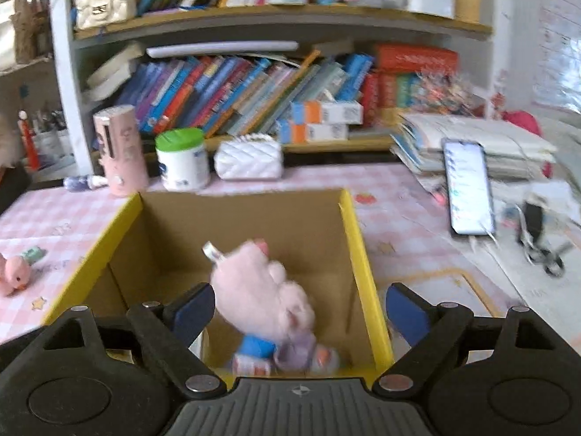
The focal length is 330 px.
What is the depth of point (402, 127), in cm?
63.5
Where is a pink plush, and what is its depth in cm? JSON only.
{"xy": [267, 307], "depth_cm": 28.3}
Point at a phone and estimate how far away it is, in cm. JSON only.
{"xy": [470, 201], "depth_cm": 44.0}
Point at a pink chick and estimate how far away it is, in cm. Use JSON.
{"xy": [18, 271], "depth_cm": 32.9}
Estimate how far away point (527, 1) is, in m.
0.752
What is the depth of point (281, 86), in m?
0.663
